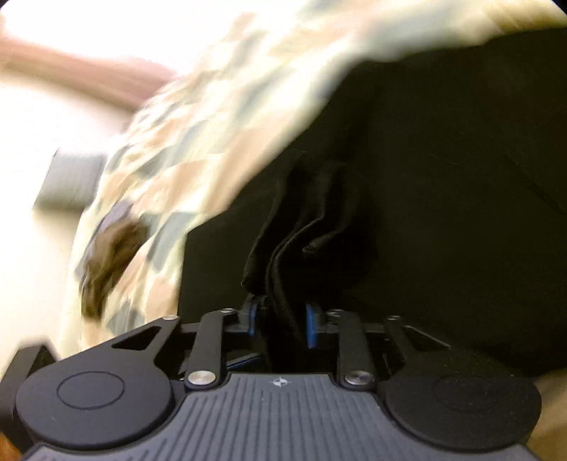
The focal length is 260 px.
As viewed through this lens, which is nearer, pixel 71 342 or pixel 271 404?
pixel 271 404

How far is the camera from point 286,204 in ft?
0.469

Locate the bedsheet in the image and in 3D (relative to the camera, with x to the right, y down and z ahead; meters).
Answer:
(212, 106), at (-0.125, -0.242, 0.417)

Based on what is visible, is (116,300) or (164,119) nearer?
(116,300)

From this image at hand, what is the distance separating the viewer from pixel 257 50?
342 millimetres

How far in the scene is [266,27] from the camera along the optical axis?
0.348 m

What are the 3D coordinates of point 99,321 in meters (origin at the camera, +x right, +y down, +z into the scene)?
(-0.460, 0.195, 0.527)

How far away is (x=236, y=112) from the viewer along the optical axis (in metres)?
0.303

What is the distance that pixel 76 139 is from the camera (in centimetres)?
132.7

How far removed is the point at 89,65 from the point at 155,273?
6.834ft

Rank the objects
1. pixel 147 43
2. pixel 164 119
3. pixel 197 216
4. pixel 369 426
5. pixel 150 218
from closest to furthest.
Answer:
1. pixel 369 426
2. pixel 197 216
3. pixel 150 218
4. pixel 164 119
5. pixel 147 43

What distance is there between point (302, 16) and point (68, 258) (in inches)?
56.89

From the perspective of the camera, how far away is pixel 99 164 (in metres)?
1.248

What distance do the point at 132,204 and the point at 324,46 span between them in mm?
622

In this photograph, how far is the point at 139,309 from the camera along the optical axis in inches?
14.89

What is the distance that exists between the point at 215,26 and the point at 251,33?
1.665 feet

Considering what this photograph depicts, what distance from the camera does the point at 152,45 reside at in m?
1.325

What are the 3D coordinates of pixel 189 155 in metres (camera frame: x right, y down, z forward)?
(-0.158, -0.146, 0.411)
